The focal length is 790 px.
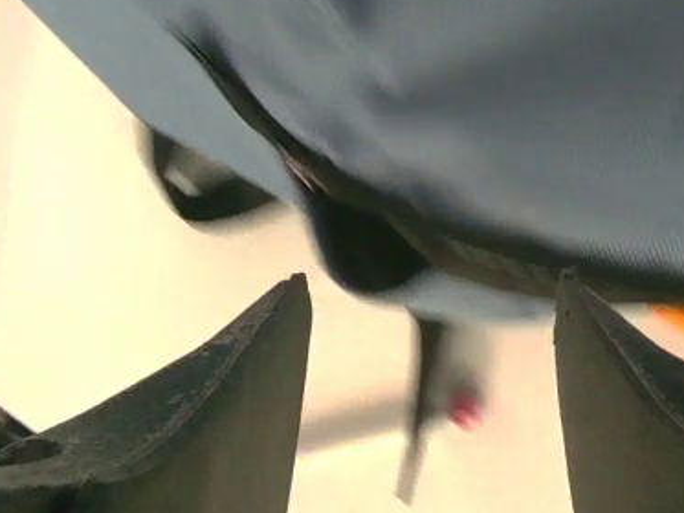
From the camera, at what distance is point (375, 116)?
20.4cm

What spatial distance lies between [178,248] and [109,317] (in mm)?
55

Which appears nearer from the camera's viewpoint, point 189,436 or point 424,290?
point 189,436

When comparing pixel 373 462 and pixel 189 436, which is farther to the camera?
pixel 373 462

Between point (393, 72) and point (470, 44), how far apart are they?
0.021m

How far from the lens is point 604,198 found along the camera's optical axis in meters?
0.191

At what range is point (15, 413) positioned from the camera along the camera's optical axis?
0.425 metres

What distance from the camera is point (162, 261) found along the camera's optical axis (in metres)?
0.360

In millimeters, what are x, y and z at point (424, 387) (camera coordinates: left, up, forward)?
(-33, -50, 306)

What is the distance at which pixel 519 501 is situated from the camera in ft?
0.964

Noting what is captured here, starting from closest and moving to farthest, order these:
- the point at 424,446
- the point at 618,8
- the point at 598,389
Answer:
1. the point at 598,389
2. the point at 618,8
3. the point at 424,446

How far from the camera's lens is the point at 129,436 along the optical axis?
0.083 m

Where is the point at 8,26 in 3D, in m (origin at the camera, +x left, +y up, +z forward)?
(0.154, 0.108, 0.384)

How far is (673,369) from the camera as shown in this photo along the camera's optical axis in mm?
97

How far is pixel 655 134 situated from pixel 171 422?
0.466 feet

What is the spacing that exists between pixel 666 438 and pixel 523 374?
21.3 cm

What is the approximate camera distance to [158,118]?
29.8cm

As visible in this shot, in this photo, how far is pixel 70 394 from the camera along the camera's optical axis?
1.322 ft

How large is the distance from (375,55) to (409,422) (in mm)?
162

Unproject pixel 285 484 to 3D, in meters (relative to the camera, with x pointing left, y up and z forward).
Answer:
(0.008, -0.035, 0.125)

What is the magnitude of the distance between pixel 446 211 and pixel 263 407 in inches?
4.40

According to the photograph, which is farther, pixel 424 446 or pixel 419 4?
pixel 424 446

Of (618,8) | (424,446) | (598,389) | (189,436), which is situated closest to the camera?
(189,436)
